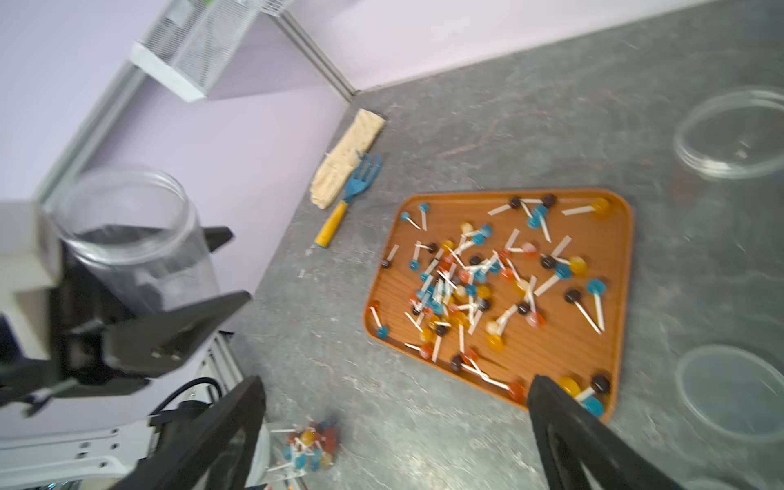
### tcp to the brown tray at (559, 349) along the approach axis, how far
Around 13.3 cm to go.

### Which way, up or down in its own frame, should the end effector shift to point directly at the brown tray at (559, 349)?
Go down.

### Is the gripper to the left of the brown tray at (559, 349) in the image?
Yep.

